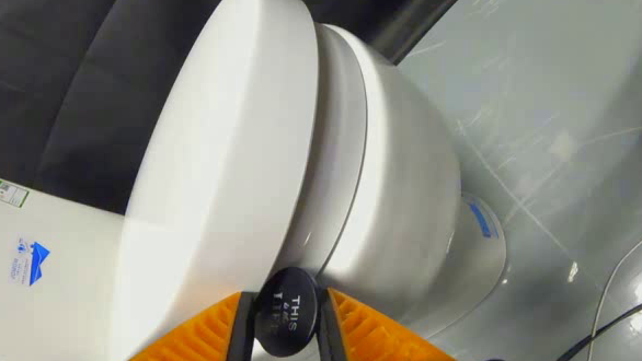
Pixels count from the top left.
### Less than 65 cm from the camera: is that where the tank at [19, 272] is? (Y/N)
Y

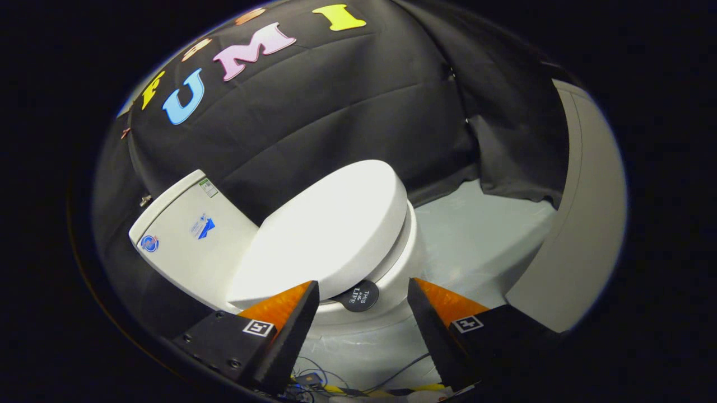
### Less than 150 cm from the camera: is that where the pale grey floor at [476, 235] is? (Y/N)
Y

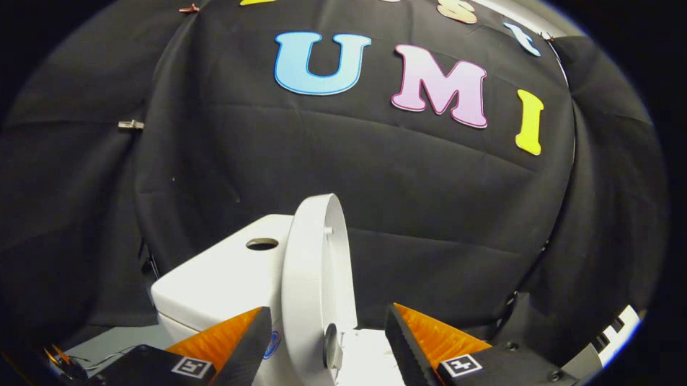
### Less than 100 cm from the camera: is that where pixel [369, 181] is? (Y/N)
Y

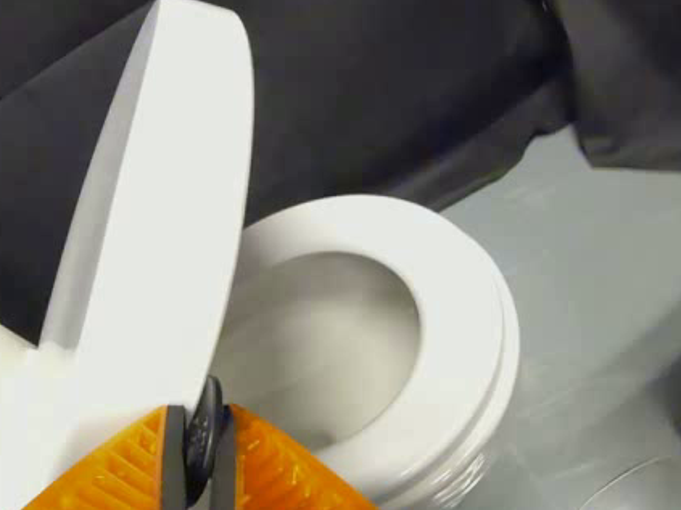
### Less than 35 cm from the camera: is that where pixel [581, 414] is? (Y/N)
N

